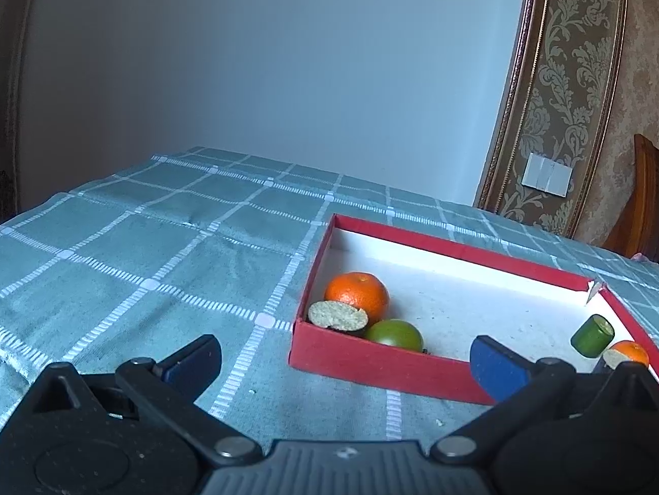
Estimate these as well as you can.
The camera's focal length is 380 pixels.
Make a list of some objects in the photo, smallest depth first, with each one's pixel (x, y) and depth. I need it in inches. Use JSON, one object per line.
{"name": "green lime", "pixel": [398, 333], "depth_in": 8.2}
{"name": "cut green vegetable", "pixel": [337, 316], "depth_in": 8.4}
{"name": "orange fruit", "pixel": [634, 352], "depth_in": 9.2}
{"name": "orange fruit", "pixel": [363, 291], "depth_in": 9.5}
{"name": "cut green vegetable", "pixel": [596, 333], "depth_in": 10.7}

